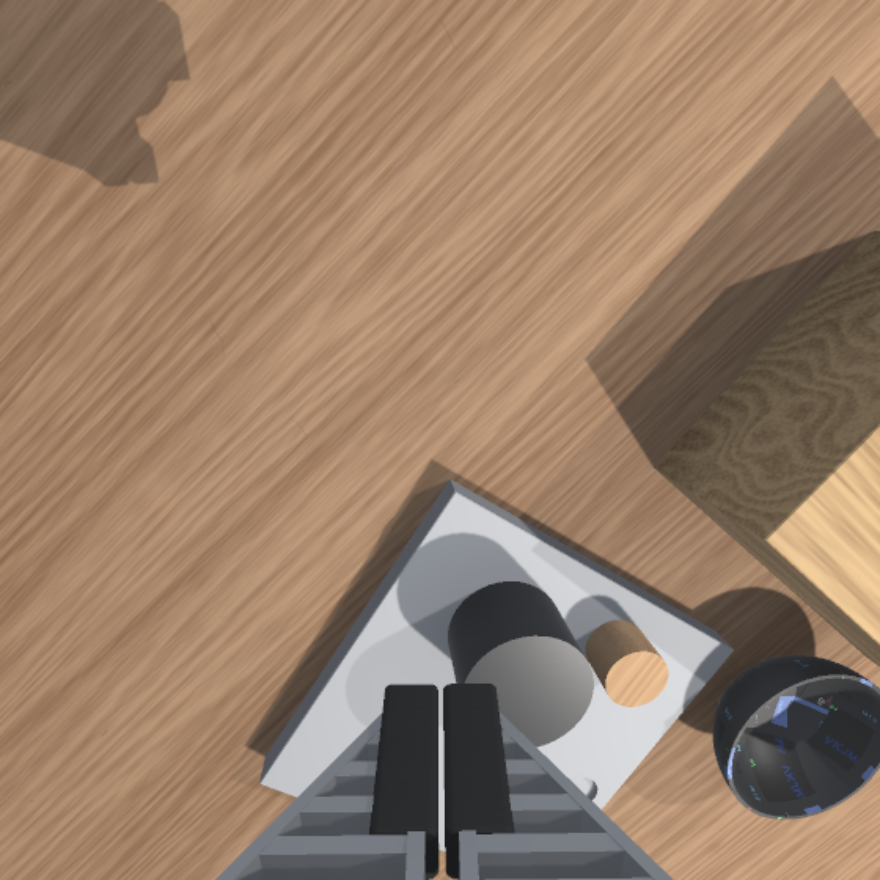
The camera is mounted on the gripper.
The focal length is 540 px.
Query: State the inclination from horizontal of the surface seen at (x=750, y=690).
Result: 76 deg
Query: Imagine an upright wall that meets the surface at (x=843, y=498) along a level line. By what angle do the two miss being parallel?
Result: 90 deg
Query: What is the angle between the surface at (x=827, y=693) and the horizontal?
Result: 46 deg
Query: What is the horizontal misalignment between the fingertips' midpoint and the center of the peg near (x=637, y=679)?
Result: 14.1 centimetres
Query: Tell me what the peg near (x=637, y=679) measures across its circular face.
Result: 2.9 centimetres
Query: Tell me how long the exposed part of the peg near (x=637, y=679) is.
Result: 2.3 centimetres
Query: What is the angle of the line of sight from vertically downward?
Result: 17 deg
